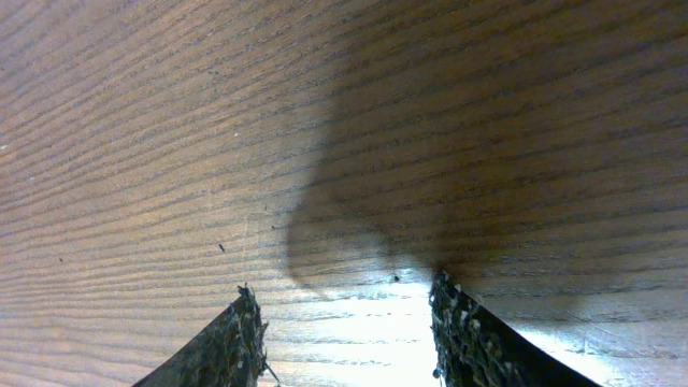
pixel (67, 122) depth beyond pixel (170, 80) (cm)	2.1
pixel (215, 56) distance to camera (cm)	9.3
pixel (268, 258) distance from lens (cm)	10.9
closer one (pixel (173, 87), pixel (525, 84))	pixel (525, 84)
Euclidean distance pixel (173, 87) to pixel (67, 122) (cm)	5.2
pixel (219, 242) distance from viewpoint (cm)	11.4
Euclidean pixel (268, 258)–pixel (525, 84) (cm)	8.3
